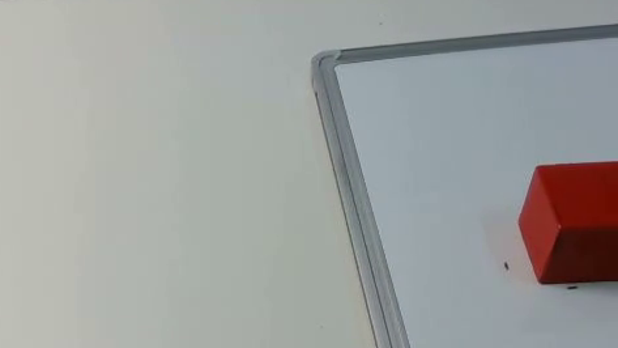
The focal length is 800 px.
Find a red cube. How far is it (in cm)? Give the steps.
Location: (572, 221)
Edges: (568, 164), (568, 283)
Apparent size = 283 - 164 = 119 px
Actual size: about 6.8 cm
Distance from the camera = focal length * actual size / apparent size = 800 * 6.8 / 119 = 45.7 cm
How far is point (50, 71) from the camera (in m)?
0.656
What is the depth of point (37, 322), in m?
0.485
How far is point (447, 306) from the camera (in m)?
0.468
